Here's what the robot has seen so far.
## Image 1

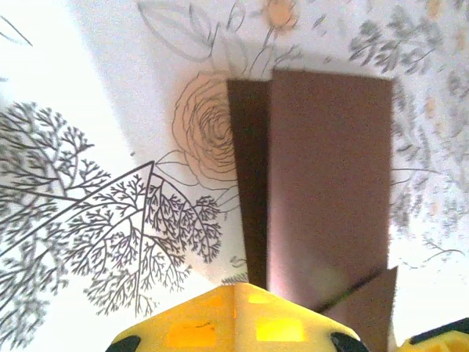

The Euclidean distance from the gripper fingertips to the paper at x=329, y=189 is 6.0 centimeters.
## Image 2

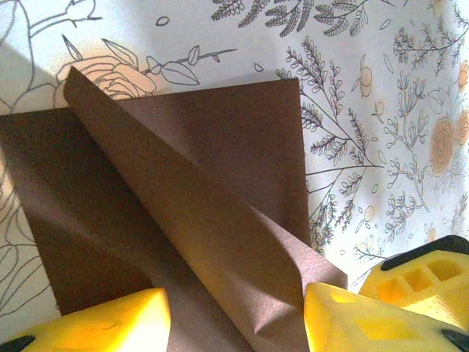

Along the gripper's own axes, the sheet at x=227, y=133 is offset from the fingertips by 0.3 centimeters left, 4.5 centimeters up and 2.7 centimeters forward.
